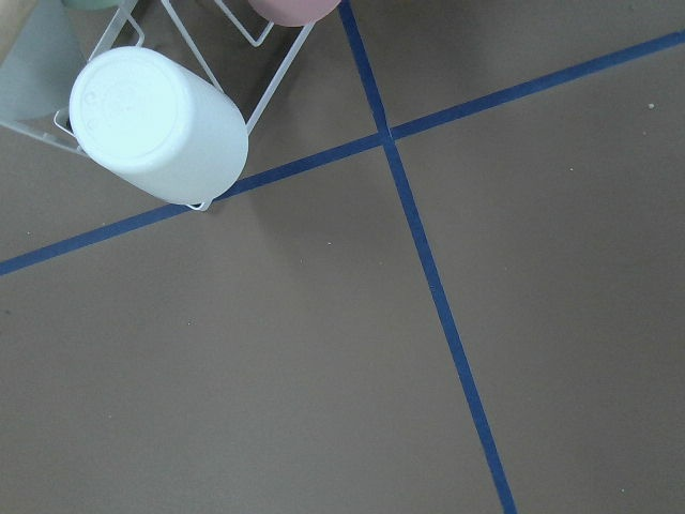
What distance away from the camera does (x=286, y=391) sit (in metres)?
0.385

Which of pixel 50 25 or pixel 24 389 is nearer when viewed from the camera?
pixel 50 25

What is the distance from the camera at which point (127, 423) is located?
1.277 feet

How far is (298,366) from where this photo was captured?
1.261ft

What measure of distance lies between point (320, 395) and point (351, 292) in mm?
83

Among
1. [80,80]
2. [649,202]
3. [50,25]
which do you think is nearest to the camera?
[80,80]

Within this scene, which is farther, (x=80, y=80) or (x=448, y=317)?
(x=448, y=317)

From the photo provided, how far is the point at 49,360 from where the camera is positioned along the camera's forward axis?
15.29 inches

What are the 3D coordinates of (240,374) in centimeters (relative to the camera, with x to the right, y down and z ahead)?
(-7.9, 8.9, 38.6)

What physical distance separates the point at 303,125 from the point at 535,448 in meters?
0.305

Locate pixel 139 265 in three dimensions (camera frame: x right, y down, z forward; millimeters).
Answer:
(-157, 5, 384)

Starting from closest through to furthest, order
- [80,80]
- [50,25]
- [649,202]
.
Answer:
[80,80]
[50,25]
[649,202]

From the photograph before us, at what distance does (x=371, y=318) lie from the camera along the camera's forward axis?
38.2cm

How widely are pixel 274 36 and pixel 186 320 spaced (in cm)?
22.6

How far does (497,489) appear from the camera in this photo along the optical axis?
0.385m

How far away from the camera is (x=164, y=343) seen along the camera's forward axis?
38.6 centimetres

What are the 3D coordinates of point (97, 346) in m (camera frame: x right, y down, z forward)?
(-0.191, 0.068, 0.387)

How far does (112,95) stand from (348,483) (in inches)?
12.49

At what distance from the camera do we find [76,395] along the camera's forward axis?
38.9 centimetres

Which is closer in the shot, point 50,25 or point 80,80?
point 80,80

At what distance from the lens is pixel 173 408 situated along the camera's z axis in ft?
1.272

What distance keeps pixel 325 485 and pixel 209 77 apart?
1.068ft

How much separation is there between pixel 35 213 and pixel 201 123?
0.230m
